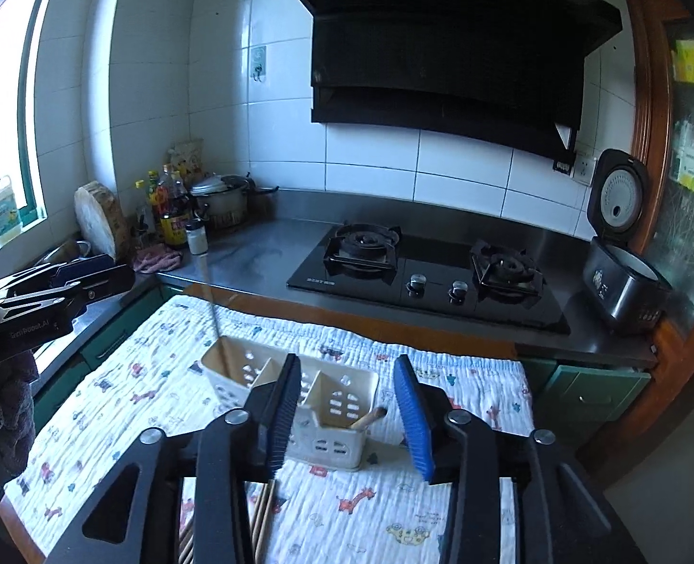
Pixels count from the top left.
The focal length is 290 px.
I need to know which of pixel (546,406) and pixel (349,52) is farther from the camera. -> pixel (349,52)
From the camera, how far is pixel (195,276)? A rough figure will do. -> About 755mm.
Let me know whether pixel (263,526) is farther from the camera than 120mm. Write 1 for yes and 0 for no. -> 1
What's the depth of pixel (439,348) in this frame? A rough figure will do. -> Estimated at 536mm.
